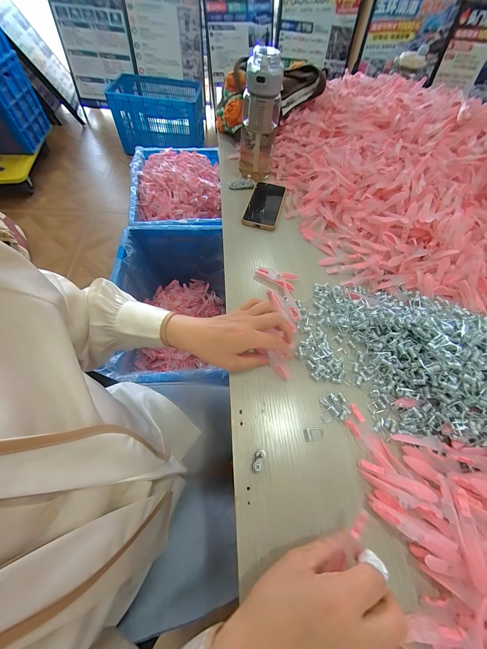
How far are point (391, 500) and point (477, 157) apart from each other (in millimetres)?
663

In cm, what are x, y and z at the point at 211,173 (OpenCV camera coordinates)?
(-16.5, -77.1, 117.6)

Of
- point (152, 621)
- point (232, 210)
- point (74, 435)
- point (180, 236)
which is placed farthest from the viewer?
point (180, 236)

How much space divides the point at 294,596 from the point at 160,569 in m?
0.282

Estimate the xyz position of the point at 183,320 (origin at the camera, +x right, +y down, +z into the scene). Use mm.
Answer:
(-84, -5, 320)

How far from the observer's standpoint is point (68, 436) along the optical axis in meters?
0.181

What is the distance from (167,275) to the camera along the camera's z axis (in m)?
1.101

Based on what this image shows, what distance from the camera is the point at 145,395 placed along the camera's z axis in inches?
18.27

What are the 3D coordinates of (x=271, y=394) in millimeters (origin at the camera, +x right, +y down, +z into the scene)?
(39, 97, 320)

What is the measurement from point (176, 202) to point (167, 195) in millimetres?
80

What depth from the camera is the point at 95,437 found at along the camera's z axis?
0.201 metres

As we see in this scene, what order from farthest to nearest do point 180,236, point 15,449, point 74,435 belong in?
point 180,236
point 74,435
point 15,449

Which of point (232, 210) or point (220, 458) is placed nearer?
point (220, 458)

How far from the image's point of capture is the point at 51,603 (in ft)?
0.494

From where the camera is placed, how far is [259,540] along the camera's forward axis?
0.241m

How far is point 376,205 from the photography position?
488 mm

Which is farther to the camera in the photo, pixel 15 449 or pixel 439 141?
pixel 439 141

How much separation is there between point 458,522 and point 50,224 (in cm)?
193.6

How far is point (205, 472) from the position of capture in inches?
17.17

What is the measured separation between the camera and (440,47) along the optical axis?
163.0 centimetres

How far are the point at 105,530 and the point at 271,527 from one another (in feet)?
0.534

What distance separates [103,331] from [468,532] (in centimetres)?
47.9
